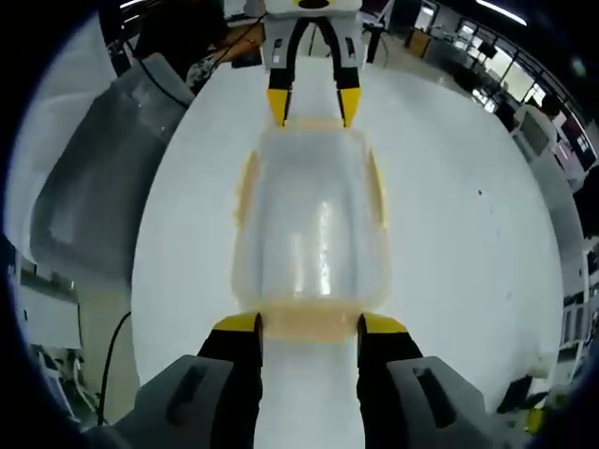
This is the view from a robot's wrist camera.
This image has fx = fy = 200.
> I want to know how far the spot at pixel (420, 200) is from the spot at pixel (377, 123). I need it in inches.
6 in
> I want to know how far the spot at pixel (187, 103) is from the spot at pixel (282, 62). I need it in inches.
13 in
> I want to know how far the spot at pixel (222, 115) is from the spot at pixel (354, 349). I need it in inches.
16 in
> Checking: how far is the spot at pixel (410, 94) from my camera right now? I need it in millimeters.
378 mm
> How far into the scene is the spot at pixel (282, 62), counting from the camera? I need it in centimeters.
14 cm
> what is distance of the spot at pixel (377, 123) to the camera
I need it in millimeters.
306 mm
